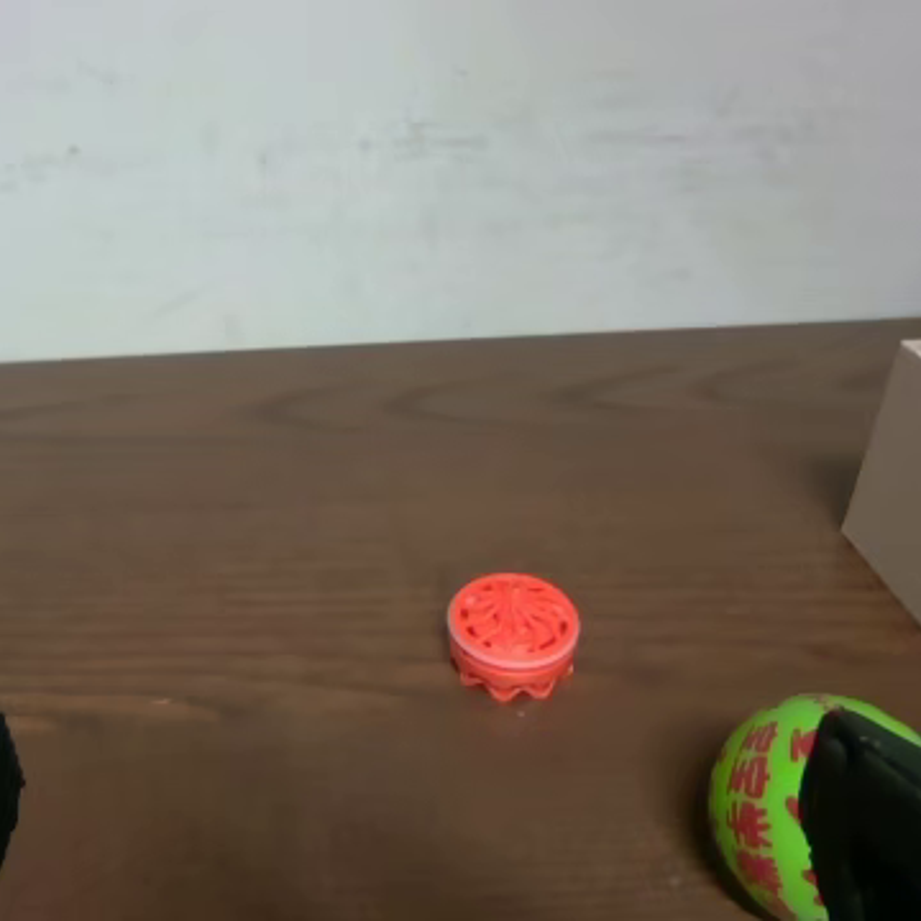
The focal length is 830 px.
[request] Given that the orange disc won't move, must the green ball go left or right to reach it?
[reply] Left
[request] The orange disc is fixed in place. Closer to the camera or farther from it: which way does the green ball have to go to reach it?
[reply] Farther
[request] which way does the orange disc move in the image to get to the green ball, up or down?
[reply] Down
